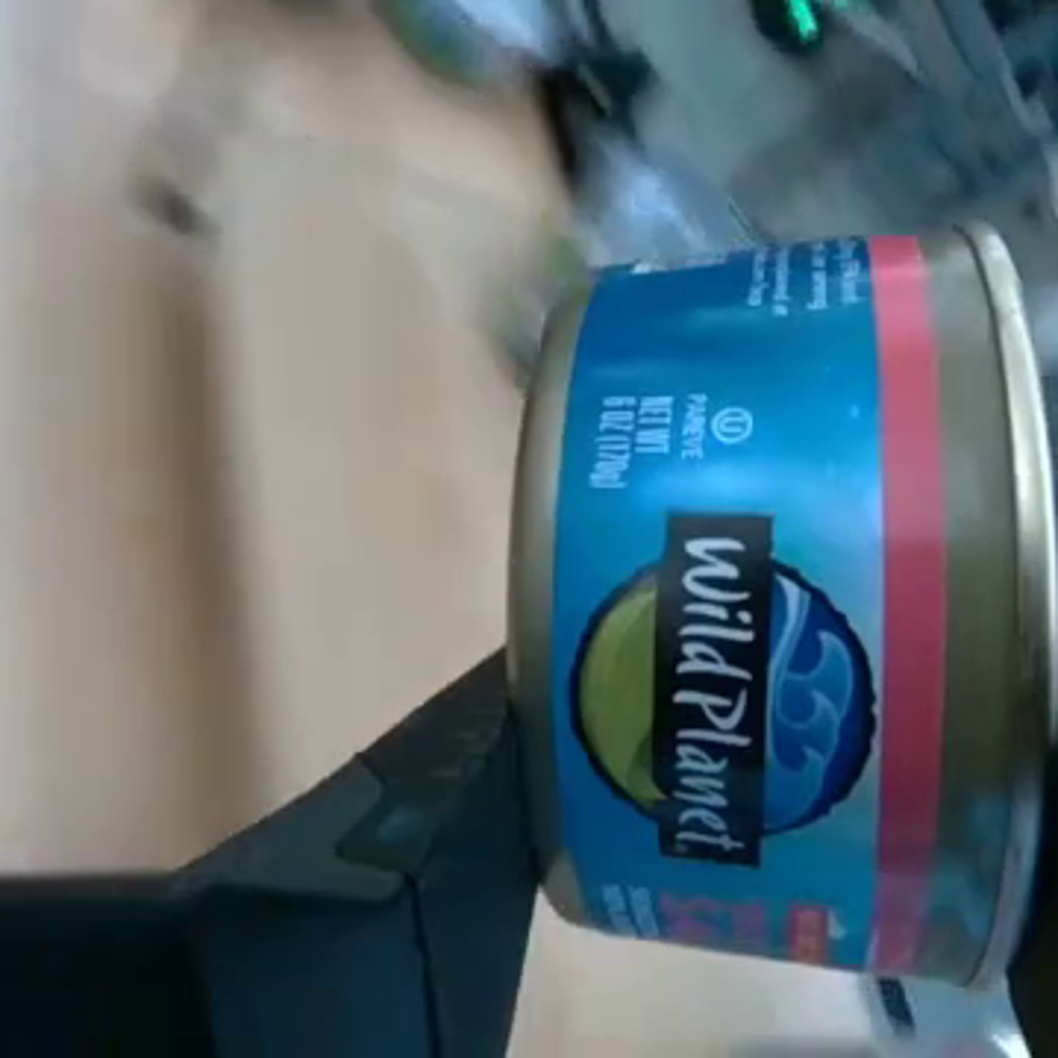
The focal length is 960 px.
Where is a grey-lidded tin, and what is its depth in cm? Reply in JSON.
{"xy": [783, 539], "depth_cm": 7.6}
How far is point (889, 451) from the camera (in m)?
0.076
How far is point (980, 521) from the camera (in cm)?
7.4
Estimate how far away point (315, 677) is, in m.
0.241
